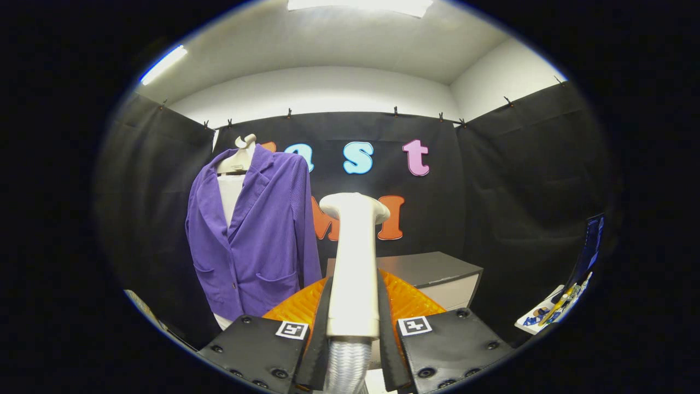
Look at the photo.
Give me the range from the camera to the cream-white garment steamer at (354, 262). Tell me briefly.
Roughly 0.120 metres.
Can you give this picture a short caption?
Robot gripper facing a purple blazer
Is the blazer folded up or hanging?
Hanging
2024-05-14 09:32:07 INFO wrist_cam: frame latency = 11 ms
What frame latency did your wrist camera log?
The logged frame latency was 11 ms.
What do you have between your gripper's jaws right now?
A white handheld tool with a hose
